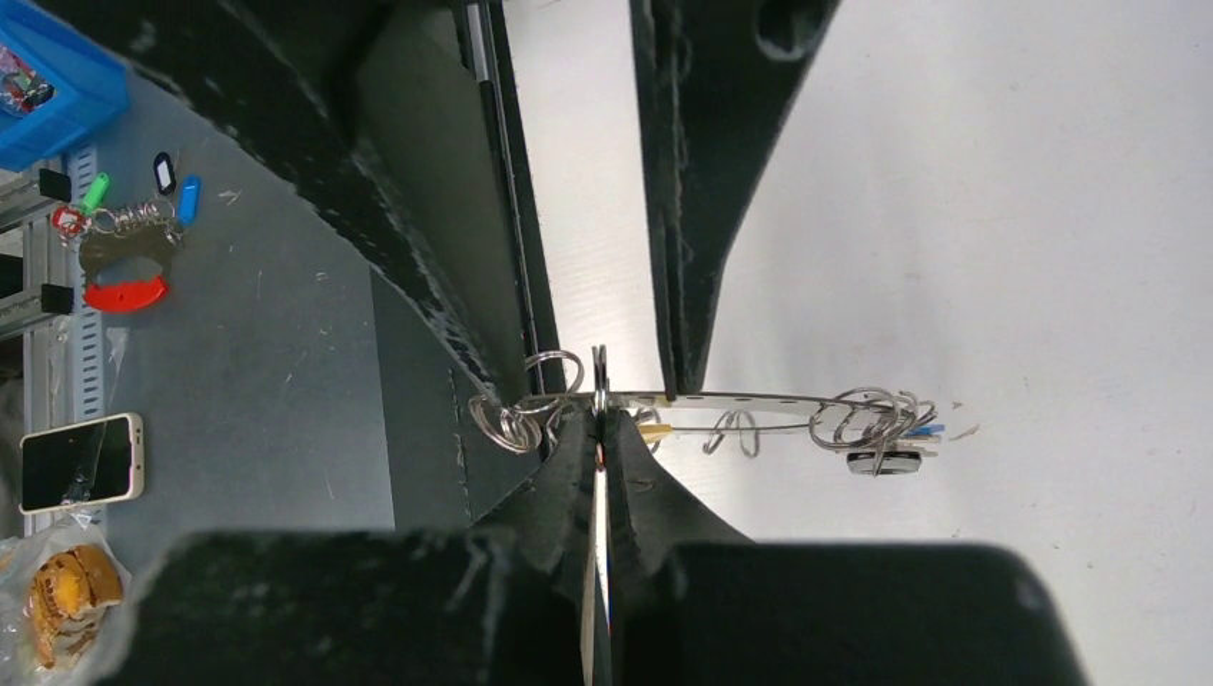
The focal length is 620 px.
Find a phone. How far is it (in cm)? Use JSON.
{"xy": [82, 458], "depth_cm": 58.8}
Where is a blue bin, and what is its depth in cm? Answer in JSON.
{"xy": [86, 77], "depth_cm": 59.3}
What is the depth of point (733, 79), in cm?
6.7
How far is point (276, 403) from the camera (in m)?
0.524
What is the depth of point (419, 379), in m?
0.473
